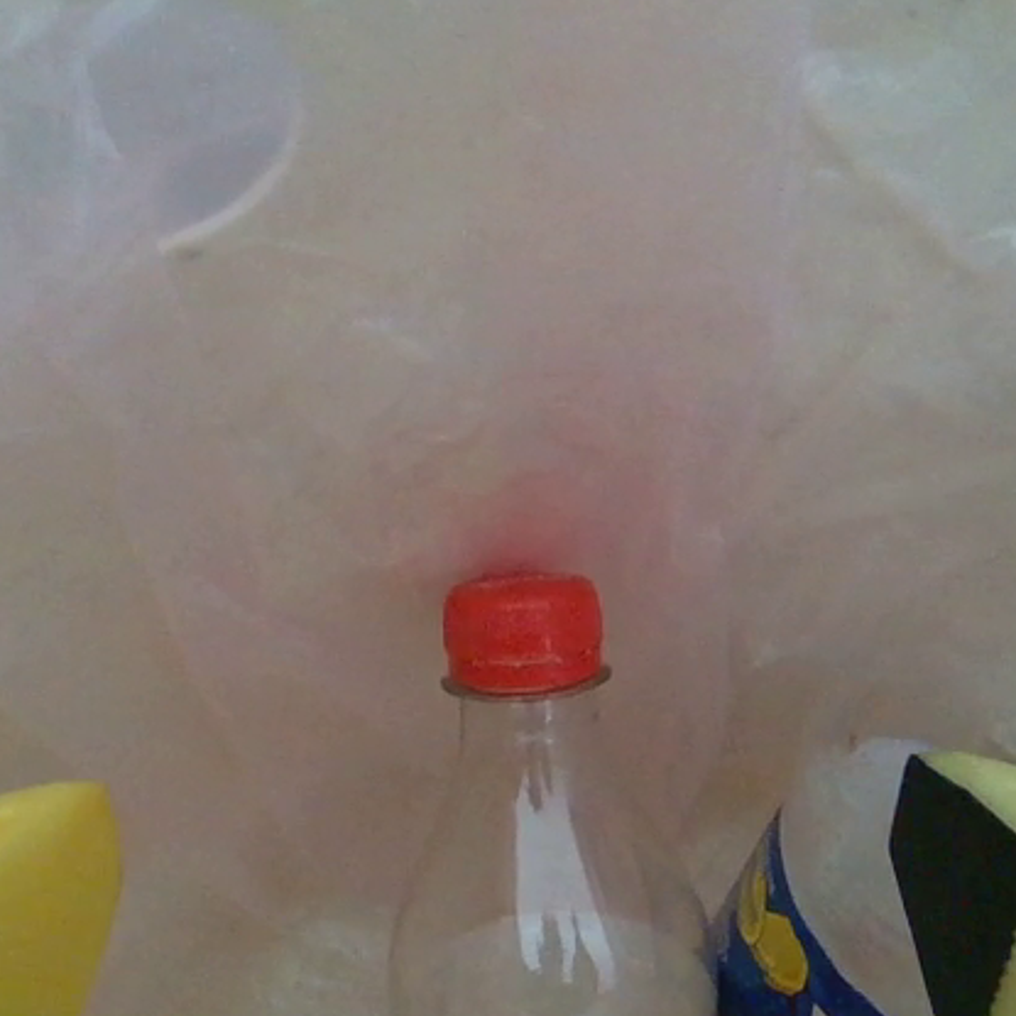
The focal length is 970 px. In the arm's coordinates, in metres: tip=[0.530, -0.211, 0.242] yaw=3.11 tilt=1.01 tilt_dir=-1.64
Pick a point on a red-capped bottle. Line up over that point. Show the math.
Red-capped bottle: at (547, 916)
Where the gripper would land: (482, 915)
Error right in the picture ~ 0.011 m
Error up in the picture ~ -0.001 m
Picture right, in the arm's axes = (cos(yaw), sin(yaw)) = (cos(3.11), sin(3.11)) = (-1.000, 0.032)
Picture up, in the arm's axes = (-sin(yaw), cos(yaw)) = (-0.032, -1.000)
Move = error right * picture right + error up * picture up = 0.011 * (-1.000, 0.032) + (-0.001) * (-0.032, -1.000) = (-0.011, 0.001) m
Target = tip + move = (0.530, -0.211) + (-0.011, 0.001) = (0.519, -0.210) m
Distance to move = sqrt((-0.011)**2 + 0.001**2) = 0.011 m
Lined up before moving (within 0.02 m)? 0.011 < 0.02, so yes
